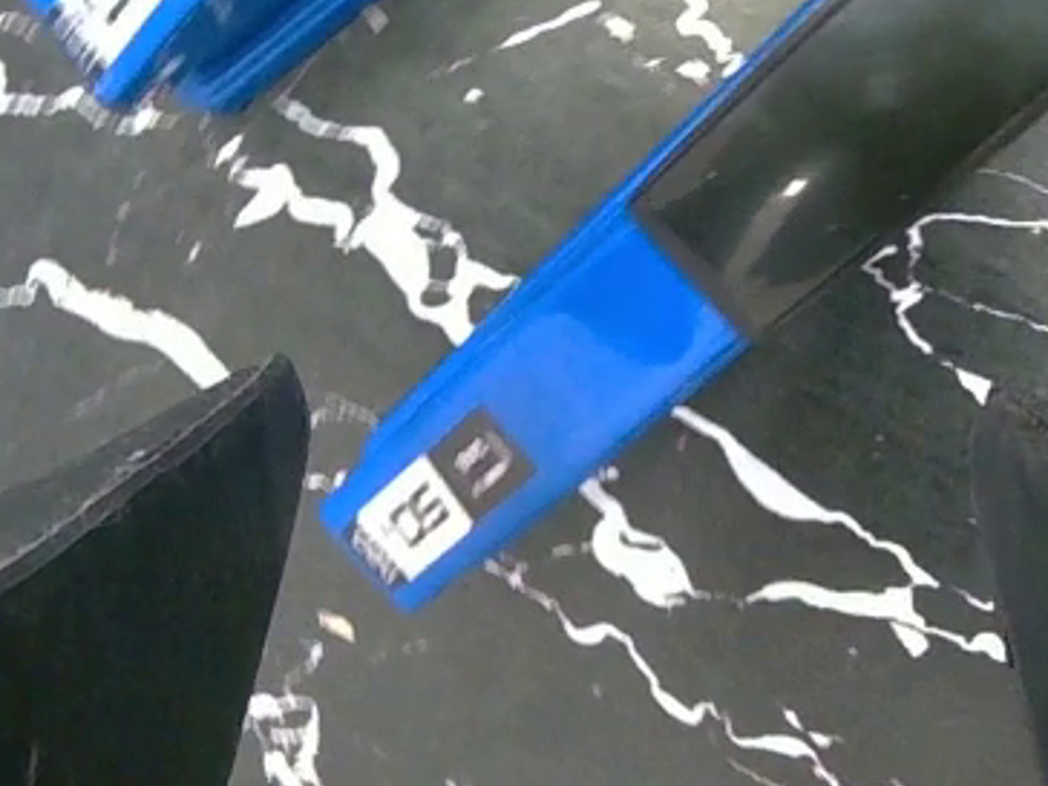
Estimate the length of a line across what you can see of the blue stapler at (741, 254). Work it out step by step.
Actual size ≈ 2.8 cm
Opposite edges: (647, 155), (794, 310)
Size in pixels = √((794 − 647)² + (310 − 155)²) = 214 px
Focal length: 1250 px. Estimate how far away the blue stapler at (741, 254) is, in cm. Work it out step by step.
Depth = focal length × actual size / size in pixels = 1250 × 2.8 / 214 = 16.4 cm
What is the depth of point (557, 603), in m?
0.232
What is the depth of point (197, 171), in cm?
22.9
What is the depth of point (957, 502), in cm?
21.2
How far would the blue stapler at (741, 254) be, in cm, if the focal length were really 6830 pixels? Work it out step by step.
Depth = focal length × actual size / size in pixels = 6830 × 2.8 / 214 = 89.4 cm
